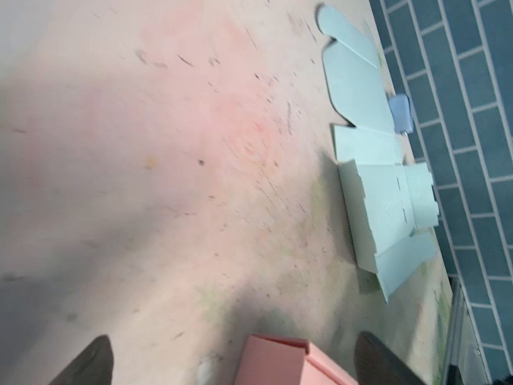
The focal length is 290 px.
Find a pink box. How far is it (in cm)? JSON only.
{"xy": [289, 380], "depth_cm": 14.1}
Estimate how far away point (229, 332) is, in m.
0.17
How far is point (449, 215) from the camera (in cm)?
60.2
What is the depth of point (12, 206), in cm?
10.7
